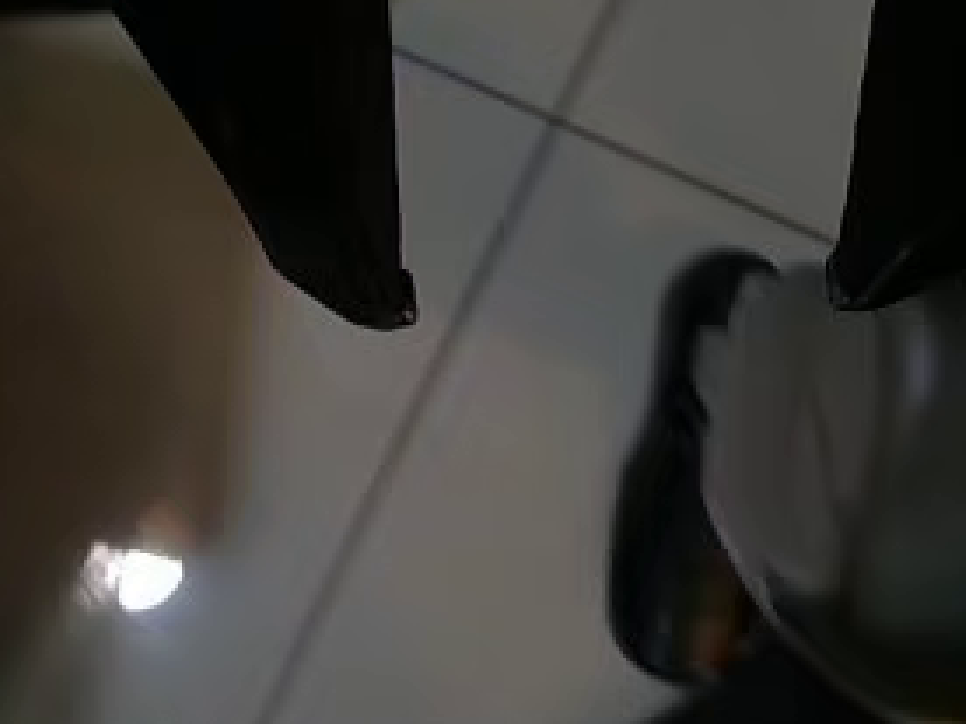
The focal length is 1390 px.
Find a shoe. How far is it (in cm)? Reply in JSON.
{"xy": [680, 603], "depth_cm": 57.5}
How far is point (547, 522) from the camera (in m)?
0.581
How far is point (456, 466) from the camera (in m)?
0.584
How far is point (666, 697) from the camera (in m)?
0.572
